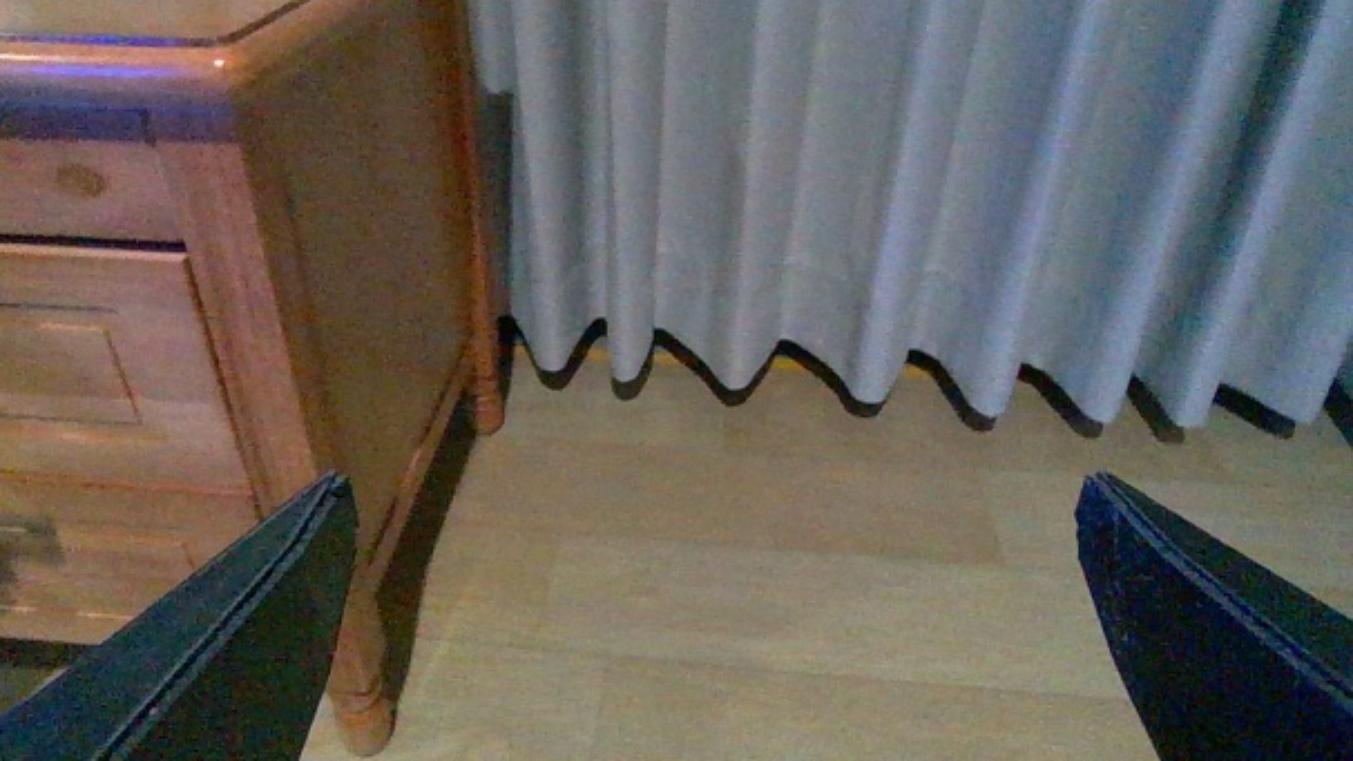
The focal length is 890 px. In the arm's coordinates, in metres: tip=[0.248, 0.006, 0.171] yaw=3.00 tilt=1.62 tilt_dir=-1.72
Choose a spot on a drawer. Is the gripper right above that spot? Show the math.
Drawer: pixel (30, 172)
Going straight down, the gripper lands: below the picture
Offset right in the picture ≈ -0.286 m
Offset up in the picture ≈ 0.303 m
Picture right, in the arm's axes = (cos(yaw), sin(yaw)) = (cos(3.00), sin(3.00)) = (-0.990, 0.141)
Picture up, in the arm's axes = (-sin(yaw), cos(yaw)) = (-0.141, -0.990)
Move = offset right × picture right + offset up × picture up = -0.286 × (-0.990, 0.141) + 0.303 × (-0.141, -0.990) = (0.240, -0.340) m
Target = tip + move = (0.248, 0.006) + (0.240, -0.340) = (0.488, -0.334) m
Distance to move = √(0.240² + (-0.340)²) = 0.416 m
Lined up (within 0.02 m)? 0.416 ≥ 0.02, so no
